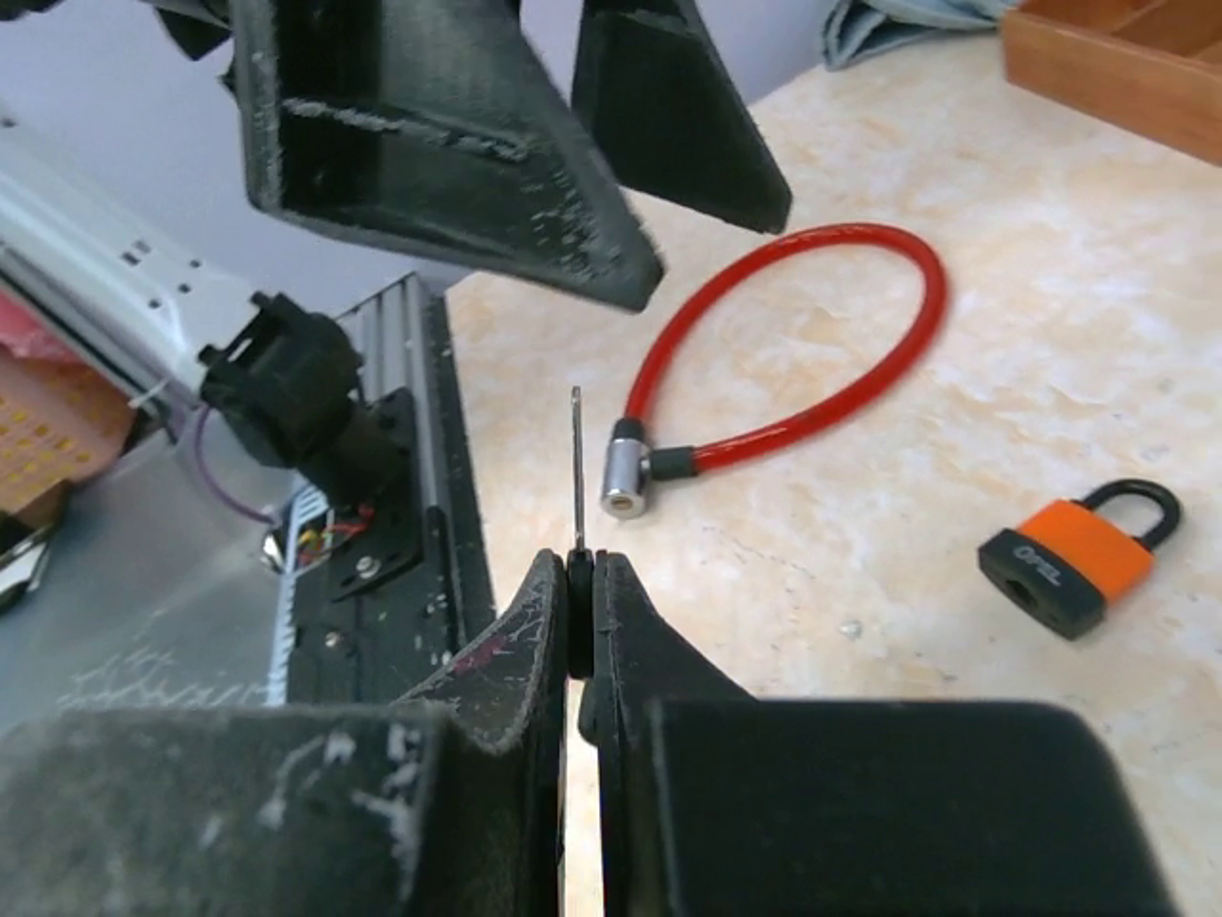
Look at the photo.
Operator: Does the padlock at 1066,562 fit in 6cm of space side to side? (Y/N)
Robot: Y
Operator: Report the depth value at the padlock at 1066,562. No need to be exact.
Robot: 11in
